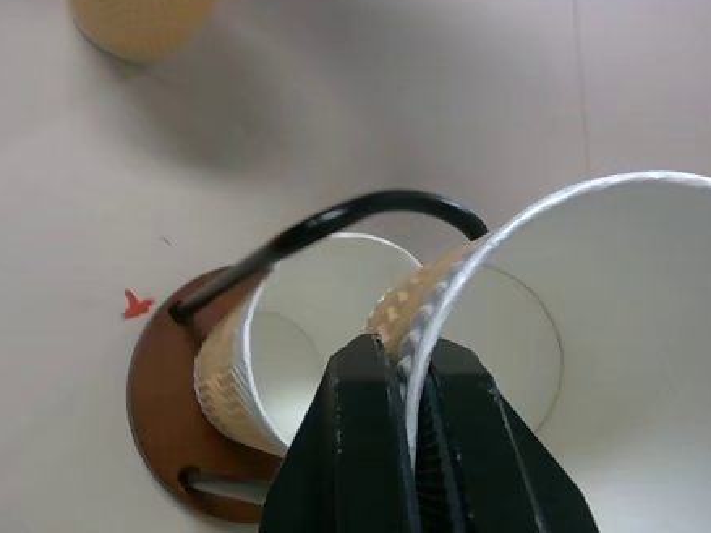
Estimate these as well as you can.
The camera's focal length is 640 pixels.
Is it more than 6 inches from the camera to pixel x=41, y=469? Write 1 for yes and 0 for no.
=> 1
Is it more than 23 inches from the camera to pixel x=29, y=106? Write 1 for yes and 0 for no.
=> 0
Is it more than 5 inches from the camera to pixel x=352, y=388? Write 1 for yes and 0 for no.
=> 0
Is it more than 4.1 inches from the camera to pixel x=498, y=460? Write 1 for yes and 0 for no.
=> 0
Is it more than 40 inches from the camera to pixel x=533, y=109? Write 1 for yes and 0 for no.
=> 0
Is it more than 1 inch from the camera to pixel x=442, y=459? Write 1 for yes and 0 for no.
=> 1
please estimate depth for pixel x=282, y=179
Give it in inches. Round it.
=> 12 inches
